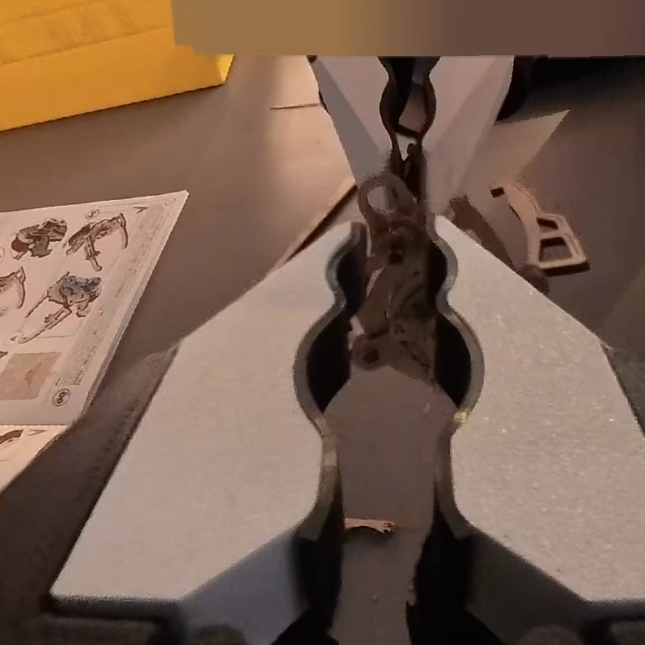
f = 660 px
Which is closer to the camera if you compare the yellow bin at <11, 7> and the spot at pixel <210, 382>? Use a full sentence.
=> Between the spot at pixel <210, 382> and the yellow bin at <11, 7>, the nearer to the camera turns out to be the spot at pixel <210, 382>.
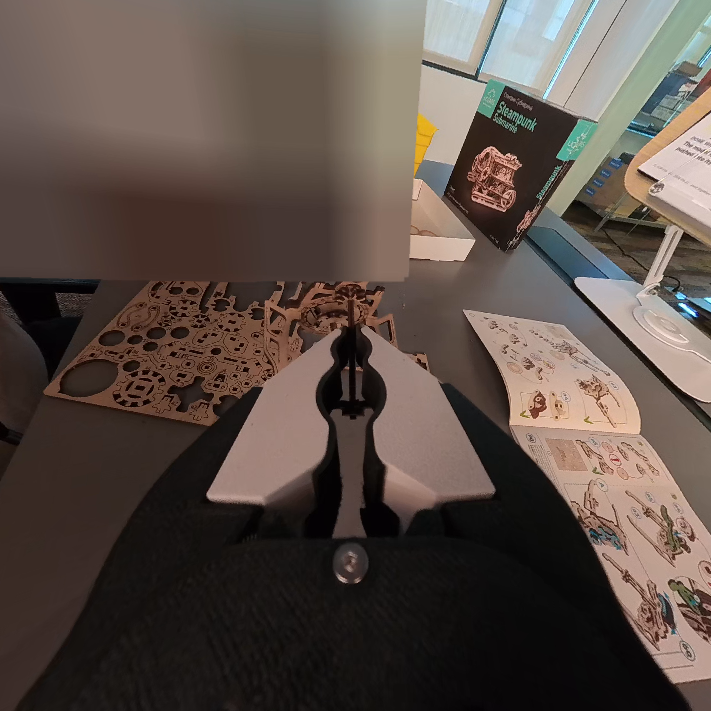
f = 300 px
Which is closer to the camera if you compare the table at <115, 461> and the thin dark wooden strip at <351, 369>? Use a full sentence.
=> Between the thin dark wooden strip at <351, 369> and the table at <115, 461>, the nearer to the camera turns out to be the thin dark wooden strip.
